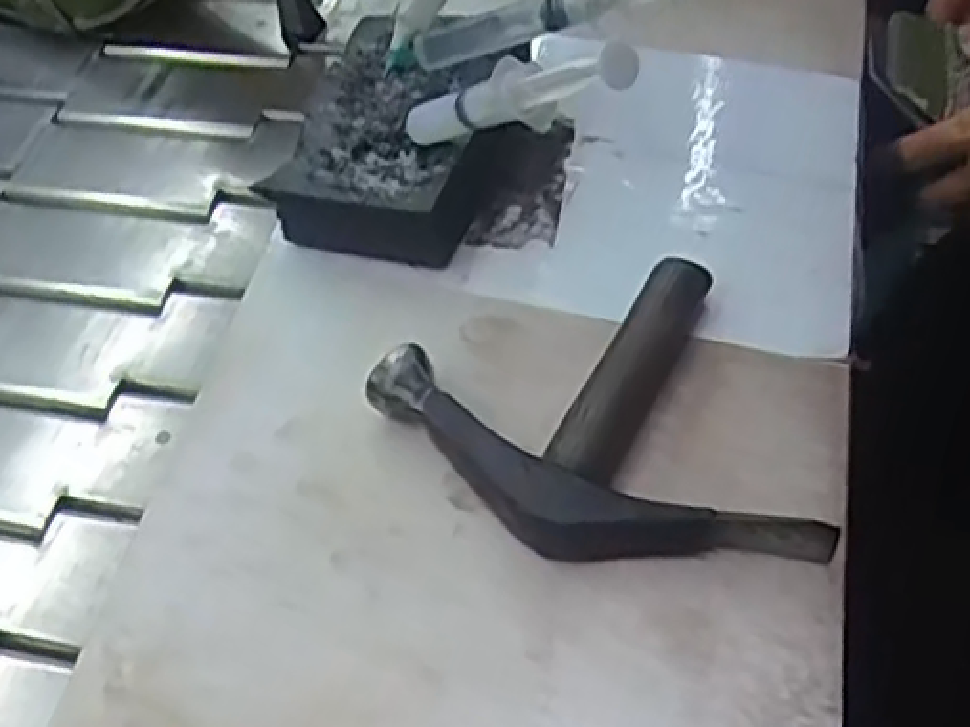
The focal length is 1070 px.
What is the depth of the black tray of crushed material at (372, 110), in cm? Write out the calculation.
Edges: (484, 57), (360, 256)
True size ≈ 10.5 cm
Size in pixels = √((484 - 360)² + (256 - 57)²) = 234 px
Depth = focal length · true size / size in pixels = 1070 · 10.5 / 234 = 48.0 cm
